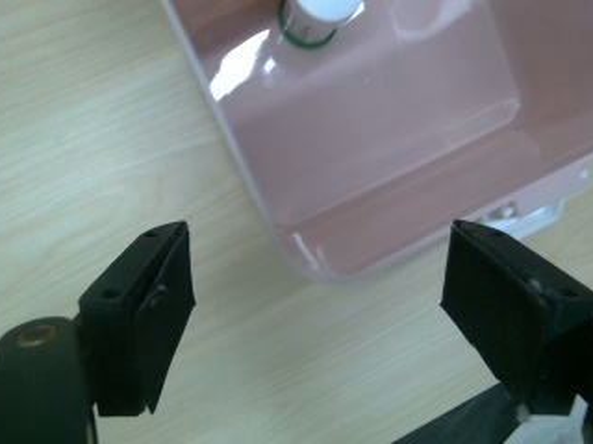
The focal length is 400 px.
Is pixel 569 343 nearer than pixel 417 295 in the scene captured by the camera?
Yes

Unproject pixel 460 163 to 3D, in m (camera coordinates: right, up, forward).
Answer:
(0.113, 0.040, 0.282)

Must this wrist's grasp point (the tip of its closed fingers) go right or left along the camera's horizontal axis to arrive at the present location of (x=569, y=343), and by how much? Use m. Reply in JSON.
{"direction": "right", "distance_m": 0.042}

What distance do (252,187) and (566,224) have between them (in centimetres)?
28.5

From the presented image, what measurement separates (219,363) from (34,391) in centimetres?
23.9

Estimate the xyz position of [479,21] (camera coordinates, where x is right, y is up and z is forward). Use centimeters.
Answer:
(12.6, 14.0, 28.3)

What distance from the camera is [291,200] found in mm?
273

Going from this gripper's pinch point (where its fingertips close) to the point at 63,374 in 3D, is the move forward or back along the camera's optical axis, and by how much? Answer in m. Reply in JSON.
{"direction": "back", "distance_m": 0.059}

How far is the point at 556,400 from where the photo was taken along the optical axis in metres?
0.074

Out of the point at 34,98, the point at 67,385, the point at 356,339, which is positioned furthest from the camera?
the point at 356,339

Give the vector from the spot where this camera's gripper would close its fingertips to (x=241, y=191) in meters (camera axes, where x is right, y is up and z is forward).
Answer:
(-0.041, 0.028, 0.152)

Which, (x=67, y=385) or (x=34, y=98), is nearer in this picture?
(x=67, y=385)

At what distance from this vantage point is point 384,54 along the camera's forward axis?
0.898ft

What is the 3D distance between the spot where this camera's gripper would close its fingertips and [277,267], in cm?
16.5

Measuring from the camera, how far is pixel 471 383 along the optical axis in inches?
12.51

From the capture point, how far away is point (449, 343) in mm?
310

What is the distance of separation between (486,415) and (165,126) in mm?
403

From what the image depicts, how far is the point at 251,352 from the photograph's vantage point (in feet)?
0.921

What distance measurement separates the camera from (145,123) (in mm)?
250

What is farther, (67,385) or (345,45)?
(345,45)

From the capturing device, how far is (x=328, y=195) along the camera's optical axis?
0.278 metres

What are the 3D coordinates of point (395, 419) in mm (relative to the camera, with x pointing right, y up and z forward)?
(75, -151, 309)

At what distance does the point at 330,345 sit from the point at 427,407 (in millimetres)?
96

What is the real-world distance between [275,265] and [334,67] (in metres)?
0.139

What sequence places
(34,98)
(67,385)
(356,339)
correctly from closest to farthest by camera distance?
(67,385) < (34,98) < (356,339)

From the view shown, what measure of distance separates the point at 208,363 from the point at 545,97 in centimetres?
29.2

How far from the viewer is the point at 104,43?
0.787 feet
